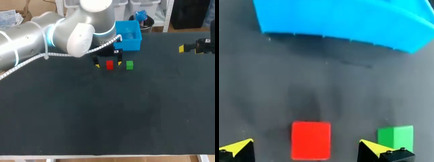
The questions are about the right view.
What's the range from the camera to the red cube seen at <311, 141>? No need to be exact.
10 cm.
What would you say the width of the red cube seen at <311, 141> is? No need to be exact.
3 cm.
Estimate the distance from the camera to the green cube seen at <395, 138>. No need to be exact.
11 cm.
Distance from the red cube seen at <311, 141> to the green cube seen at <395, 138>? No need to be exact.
8 cm.
